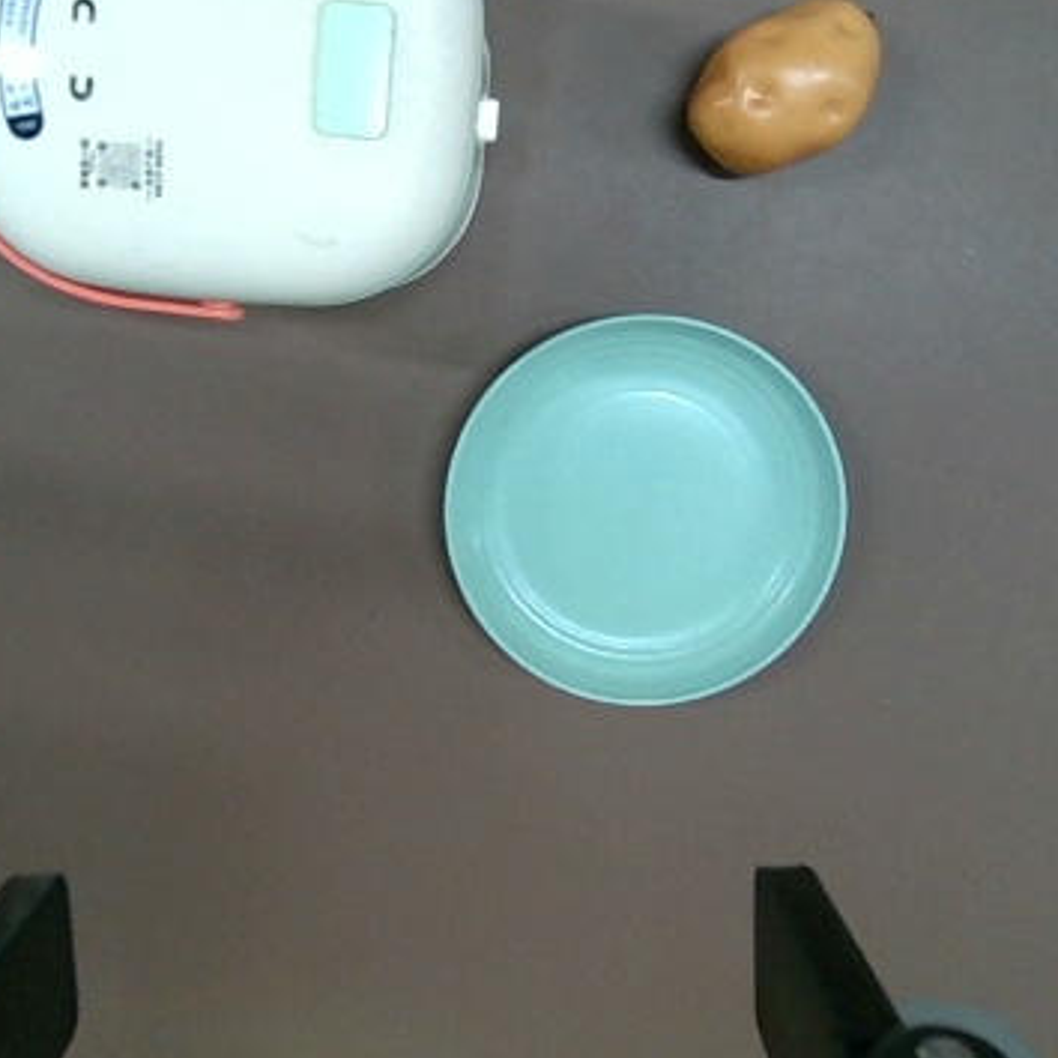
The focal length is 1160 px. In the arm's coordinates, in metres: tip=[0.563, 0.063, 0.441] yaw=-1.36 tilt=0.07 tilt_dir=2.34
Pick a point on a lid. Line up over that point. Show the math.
Lid: pixel (357, 70)
Spot straight below the gripper: (533, 426)
Offset right in the picture ≈ -0.052 m
Offset up in the picture ≈ 0.146 m
Picture right, in the arm's axes = (cos(yaw), sin(yaw)) = (cos(-1.36), sin(-1.36)) = (0.209, -0.978)
Picture up, in the arm's axes = (-sin(yaw), cos(yaw)) = (0.978, 0.209)
Move = offset right × picture right + offset up × picture up = -0.052 × (0.209, -0.978) + 0.146 × (0.978, 0.209) = (0.132, 0.081) m
Target = tip + move = (0.563, 0.063) + (0.132, 0.081) = (0.695, 0.144) m
Distance to move = √(0.132² + 0.081²) = 0.155 m
Lined up before moving (within 0.02 m)? 0.155 ≥ 0.02, so no
